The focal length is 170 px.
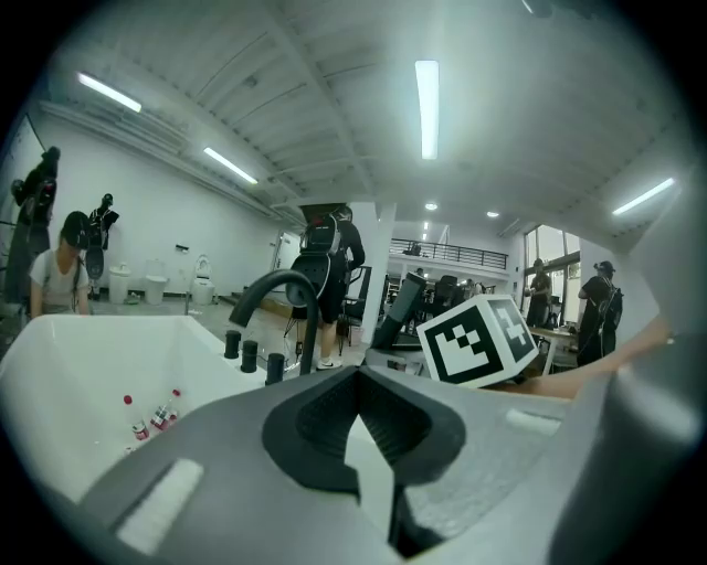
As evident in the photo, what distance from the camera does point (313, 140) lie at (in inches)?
80.63

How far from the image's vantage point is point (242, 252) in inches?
155.98

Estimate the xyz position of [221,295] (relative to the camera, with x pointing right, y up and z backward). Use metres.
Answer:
(-3.351, -0.317, -3.532)

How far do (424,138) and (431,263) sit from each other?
6299 mm

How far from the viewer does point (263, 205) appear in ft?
12.529

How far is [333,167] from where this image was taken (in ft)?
8.660

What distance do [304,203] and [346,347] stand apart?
3284 millimetres

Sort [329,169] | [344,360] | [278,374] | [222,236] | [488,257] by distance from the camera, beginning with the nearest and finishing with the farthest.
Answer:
1. [278,374]
2. [344,360]
3. [329,169]
4. [222,236]
5. [488,257]

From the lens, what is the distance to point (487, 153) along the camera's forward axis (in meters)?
1.571

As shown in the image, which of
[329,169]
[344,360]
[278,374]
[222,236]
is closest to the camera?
[278,374]

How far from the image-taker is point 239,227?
3.734 meters

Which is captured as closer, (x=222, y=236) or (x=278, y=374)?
(x=278, y=374)

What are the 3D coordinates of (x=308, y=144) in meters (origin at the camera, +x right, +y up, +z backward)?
(-0.720, 2.185, -2.117)

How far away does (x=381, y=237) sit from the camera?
2.999 meters

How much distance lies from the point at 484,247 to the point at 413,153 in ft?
21.131

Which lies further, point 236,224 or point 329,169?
point 236,224

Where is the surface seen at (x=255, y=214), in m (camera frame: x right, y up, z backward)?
(-2.785, 1.923, -4.095)

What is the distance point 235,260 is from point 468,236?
8.699 meters

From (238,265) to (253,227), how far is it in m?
1.137

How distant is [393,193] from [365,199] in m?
0.575

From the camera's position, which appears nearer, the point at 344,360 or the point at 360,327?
the point at 344,360

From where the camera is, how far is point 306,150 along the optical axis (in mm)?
2270

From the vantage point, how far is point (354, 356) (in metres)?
2.215
